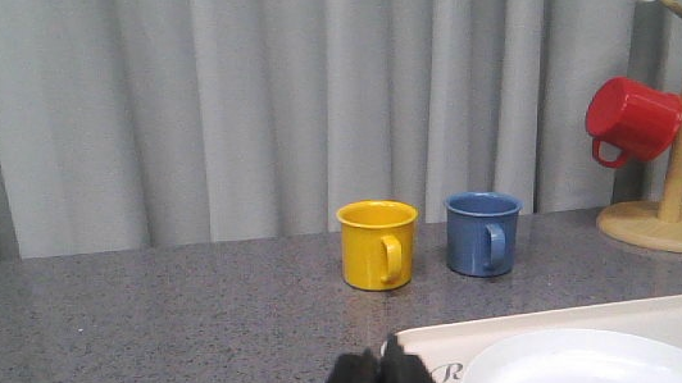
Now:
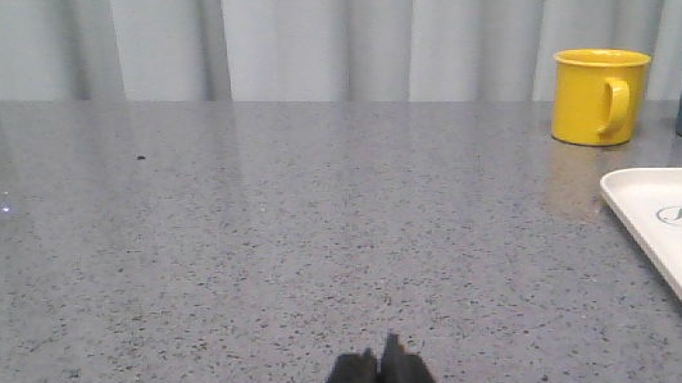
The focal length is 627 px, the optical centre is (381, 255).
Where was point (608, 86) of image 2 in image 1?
[384, 245]
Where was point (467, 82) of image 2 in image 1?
[266, 221]
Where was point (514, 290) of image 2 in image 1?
out of view
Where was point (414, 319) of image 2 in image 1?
out of view
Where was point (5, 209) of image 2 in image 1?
out of view
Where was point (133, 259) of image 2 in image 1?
out of view
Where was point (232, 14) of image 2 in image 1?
[14, 176]
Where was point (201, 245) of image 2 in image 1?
out of view
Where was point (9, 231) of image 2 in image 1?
out of view
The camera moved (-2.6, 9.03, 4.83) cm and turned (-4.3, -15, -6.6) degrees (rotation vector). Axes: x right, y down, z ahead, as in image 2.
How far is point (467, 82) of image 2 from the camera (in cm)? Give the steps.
Match in image 1: (266, 221)
Lens distortion: small
Without the rotation = (266, 221) rotated by (4.3, 15, 6.6) degrees = (438, 171)
Shift in y = 171 - 82 = 89 px
Pixels from centre = 171 - 255 = -84 px
Depth = (focal length * move down - pixels from centre * move ahead) / shift = (627 * 9.03 - (-84) * 4.83) / 89 = (5661.81 - (-405.72)) / 89 = 6067.53 / 89 = 68.2 cm
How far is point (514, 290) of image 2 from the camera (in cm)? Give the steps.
Match in image 1: out of view, so can't triangulate
Depth by eye: about 30.7 cm
